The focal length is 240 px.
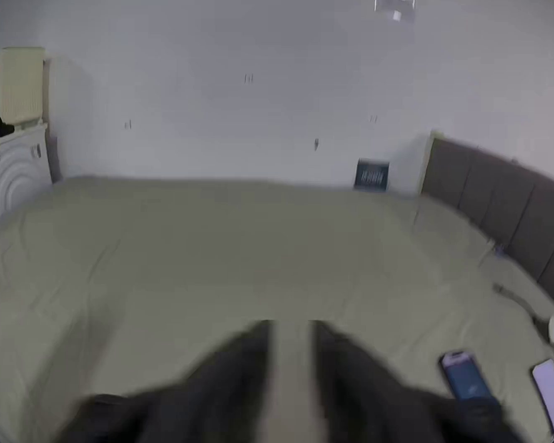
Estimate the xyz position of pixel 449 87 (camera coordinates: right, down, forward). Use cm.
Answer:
(90.1, -71.7, 89.6)

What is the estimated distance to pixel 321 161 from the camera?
1.108 m

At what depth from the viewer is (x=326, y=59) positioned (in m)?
0.897

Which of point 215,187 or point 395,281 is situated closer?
point 395,281

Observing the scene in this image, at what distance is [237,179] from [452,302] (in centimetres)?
94.7

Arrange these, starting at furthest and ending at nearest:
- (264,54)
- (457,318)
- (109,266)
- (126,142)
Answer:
(126,142) → (264,54) → (109,266) → (457,318)

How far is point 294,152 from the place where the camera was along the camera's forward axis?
1090 mm

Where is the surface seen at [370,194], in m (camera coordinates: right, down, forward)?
(0.413, -0.120, 0.983)

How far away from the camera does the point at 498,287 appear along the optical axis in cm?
39.8

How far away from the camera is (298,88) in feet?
3.158

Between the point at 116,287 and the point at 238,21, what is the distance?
1126 millimetres

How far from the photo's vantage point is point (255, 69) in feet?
3.038

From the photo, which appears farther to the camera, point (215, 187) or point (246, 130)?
point (246, 130)

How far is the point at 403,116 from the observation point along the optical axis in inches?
38.99

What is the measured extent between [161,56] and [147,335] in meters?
1.179

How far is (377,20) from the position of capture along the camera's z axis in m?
0.784

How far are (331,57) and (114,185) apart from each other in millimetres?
1165

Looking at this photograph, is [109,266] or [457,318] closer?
[457,318]

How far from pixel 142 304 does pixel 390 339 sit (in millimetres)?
437

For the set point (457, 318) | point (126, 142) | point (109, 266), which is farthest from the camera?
point (126, 142)

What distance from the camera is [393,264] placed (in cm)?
51.6

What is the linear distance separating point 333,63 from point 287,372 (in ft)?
3.746

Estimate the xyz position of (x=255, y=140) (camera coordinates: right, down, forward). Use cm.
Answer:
(-10.4, -37.7, 106.8)
